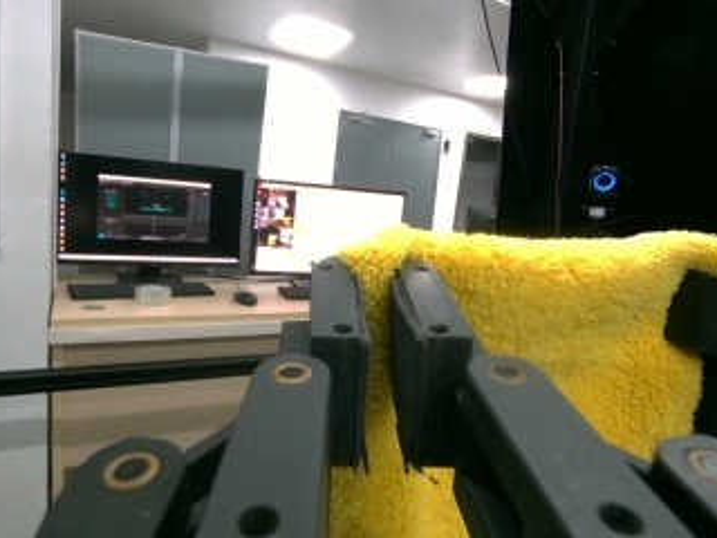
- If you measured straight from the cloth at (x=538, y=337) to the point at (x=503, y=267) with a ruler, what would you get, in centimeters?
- 3cm.
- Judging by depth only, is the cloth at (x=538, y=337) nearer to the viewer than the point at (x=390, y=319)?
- No.
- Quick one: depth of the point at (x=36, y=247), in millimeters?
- 1088mm.
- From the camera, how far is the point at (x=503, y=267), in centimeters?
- 13cm.
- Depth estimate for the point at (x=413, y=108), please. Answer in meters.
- 5.47m.
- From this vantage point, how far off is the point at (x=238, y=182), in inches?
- 69in.
